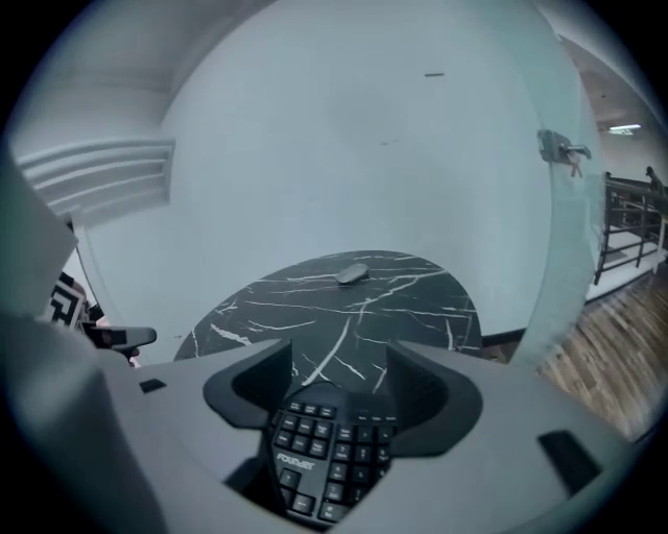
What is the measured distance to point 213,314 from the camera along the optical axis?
470mm

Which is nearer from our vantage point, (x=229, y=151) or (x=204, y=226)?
(x=229, y=151)

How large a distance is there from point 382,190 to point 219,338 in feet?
2.493

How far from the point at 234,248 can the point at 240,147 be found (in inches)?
26.69

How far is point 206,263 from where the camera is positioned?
1.243 m

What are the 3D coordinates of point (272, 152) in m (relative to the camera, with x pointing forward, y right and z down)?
(0.671, -0.330, -0.580)

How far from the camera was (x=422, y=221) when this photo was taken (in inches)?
23.82

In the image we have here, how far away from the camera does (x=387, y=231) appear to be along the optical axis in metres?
0.668

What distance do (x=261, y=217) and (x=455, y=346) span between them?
0.992 meters

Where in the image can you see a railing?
(626,225)

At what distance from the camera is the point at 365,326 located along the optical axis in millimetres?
283

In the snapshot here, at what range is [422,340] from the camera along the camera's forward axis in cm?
21.9

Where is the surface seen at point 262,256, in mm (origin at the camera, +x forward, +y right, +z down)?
(960, -484, -65)

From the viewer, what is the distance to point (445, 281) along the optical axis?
0.341 m

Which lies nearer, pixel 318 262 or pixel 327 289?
pixel 327 289

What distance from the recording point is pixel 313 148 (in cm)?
61.5

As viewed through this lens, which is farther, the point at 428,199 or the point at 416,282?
the point at 428,199

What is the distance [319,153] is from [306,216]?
30.3 centimetres
